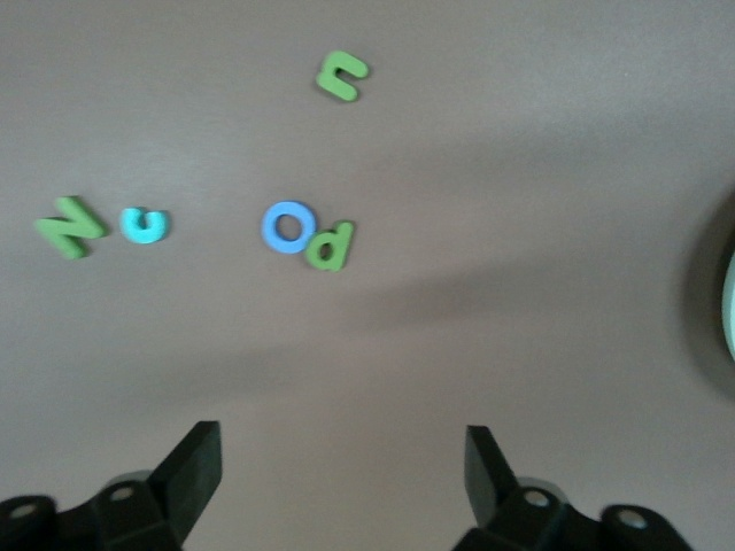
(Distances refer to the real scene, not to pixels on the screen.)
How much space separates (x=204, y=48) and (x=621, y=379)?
0.352 meters

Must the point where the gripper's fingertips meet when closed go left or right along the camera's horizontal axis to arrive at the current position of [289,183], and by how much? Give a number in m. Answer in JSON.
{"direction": "left", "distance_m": 0.040}

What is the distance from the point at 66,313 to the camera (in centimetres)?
29.5

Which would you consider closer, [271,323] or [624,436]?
[271,323]

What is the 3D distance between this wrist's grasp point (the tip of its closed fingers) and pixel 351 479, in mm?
189

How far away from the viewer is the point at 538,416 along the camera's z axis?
32.4 centimetres

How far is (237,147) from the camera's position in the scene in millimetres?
273

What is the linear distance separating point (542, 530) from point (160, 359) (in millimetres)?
278

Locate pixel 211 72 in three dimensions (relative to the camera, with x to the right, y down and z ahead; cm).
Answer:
(-9.4, -12.3, 26.2)

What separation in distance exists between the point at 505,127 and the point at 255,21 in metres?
0.162

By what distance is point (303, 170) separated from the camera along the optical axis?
0.277 metres

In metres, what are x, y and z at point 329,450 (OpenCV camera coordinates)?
(-0.031, 0.125, 0.326)

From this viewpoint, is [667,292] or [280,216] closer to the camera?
[280,216]

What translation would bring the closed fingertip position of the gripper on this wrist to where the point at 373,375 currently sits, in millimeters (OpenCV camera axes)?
(12, 5, 148)

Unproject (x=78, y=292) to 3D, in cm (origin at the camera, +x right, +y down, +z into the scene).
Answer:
(-19.3, 0.8, 29.2)

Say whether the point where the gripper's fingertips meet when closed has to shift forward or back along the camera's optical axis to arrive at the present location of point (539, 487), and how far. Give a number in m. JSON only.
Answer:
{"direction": "back", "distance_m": 0.054}

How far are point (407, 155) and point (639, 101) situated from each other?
0.483 feet

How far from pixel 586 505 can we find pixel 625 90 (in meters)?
0.302

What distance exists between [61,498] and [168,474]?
0.960 feet

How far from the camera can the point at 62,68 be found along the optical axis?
259 millimetres

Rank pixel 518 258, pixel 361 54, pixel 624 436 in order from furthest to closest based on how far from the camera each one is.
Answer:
pixel 624 436 > pixel 518 258 > pixel 361 54

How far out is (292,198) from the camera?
28.1cm

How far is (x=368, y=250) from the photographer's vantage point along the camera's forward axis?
290 mm

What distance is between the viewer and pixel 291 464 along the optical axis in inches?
12.90

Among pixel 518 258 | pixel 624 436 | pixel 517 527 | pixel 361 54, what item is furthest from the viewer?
pixel 624 436

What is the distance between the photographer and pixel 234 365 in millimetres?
307

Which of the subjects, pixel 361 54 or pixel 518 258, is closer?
pixel 361 54
